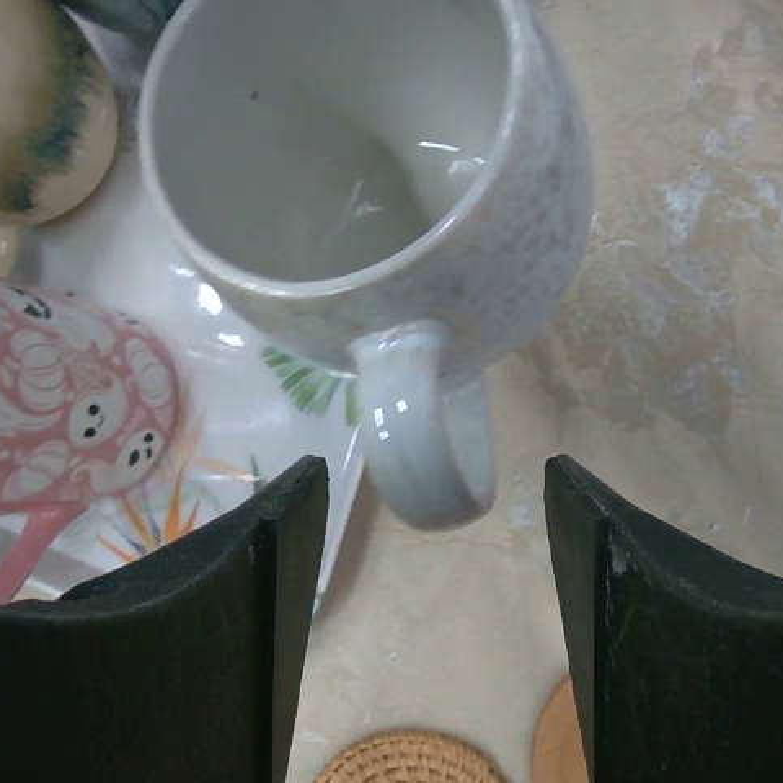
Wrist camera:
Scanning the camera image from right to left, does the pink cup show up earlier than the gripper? no
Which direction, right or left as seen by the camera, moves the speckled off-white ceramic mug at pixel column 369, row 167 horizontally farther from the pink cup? right
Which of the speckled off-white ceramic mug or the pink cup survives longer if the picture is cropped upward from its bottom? the speckled off-white ceramic mug
